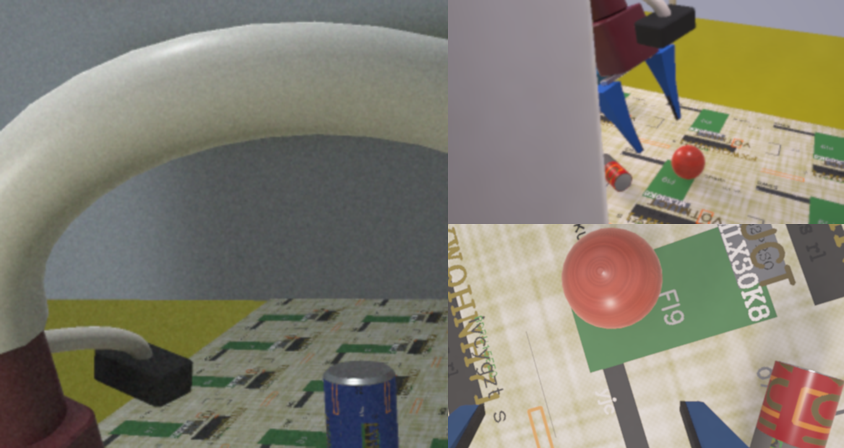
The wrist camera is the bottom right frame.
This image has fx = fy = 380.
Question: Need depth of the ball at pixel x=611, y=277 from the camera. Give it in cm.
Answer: ~14.2 centimeters.

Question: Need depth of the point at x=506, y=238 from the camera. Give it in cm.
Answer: ~19.1 centimeters.

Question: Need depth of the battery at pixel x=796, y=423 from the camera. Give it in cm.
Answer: ~15.2 centimeters.

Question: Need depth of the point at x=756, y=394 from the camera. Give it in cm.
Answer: ~17.8 centimeters.

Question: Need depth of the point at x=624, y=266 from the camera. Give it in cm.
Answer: ~14.3 centimeters.

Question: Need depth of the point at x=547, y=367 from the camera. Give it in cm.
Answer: ~18.9 centimeters.

